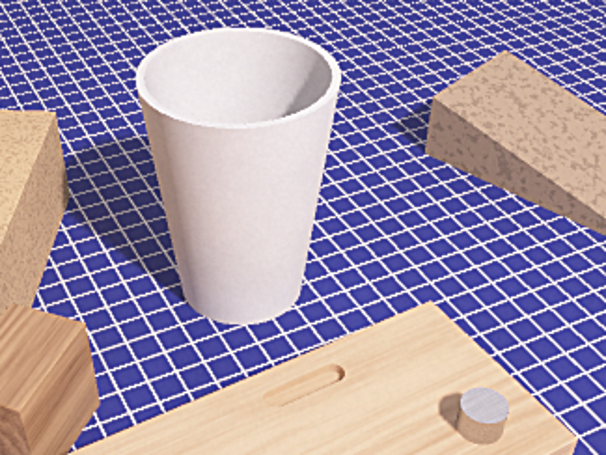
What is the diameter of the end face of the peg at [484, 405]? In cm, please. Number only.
1.6
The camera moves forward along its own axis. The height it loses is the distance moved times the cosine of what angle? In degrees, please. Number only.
52
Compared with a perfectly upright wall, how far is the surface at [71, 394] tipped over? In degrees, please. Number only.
0
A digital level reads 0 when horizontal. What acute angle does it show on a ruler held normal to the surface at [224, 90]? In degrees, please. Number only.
7
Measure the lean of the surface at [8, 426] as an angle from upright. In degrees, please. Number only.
0
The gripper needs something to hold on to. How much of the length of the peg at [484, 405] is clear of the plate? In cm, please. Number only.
1.1
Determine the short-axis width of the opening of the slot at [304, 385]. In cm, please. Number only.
0.9
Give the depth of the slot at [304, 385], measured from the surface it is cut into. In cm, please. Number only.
0.4
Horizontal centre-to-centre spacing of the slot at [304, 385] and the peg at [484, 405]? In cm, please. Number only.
6.3
